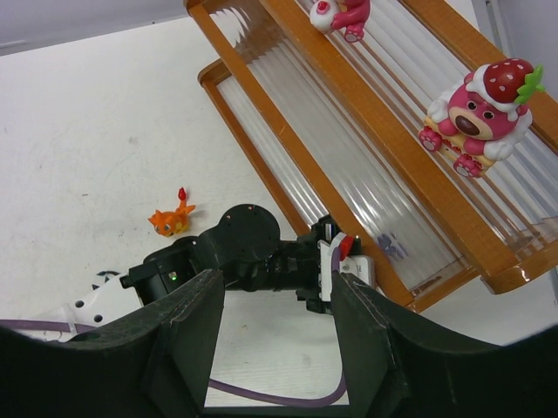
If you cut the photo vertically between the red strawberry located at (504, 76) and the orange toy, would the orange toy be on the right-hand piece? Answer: no
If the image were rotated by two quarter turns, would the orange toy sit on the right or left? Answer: right
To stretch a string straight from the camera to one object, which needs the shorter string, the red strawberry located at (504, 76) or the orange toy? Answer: the red strawberry
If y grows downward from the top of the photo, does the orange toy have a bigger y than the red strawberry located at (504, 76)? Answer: yes
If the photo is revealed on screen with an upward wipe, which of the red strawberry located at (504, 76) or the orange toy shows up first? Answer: the orange toy
